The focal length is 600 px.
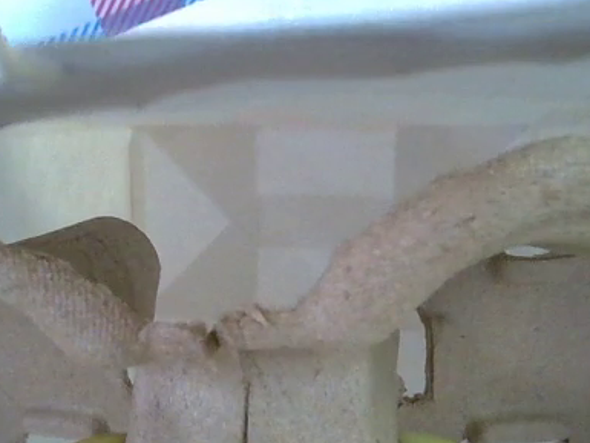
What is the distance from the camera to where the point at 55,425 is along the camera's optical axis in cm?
10.0

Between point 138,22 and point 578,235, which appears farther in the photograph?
point 138,22

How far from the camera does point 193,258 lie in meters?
0.262

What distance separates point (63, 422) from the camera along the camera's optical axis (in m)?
0.100

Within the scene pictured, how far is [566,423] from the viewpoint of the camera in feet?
0.356

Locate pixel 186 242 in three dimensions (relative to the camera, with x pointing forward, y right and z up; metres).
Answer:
(0.264, -0.048, -0.010)

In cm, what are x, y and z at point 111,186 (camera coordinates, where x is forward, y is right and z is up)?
(26.7, -8.3, 1.6)

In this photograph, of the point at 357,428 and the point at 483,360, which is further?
the point at 483,360

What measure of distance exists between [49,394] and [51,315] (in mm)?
37

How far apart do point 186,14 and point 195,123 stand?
30.2 cm

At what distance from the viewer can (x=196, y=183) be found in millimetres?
271

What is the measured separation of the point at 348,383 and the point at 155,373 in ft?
0.077

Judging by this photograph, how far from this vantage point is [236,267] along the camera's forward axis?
10.21 inches

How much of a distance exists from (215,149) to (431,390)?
0.192 metres

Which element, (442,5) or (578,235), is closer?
(578,235)

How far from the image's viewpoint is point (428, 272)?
0.228 feet

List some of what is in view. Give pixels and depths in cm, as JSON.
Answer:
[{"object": "rough moulded-pulp carrier", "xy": [506, 210], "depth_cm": 7.0}]

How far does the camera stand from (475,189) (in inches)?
2.76
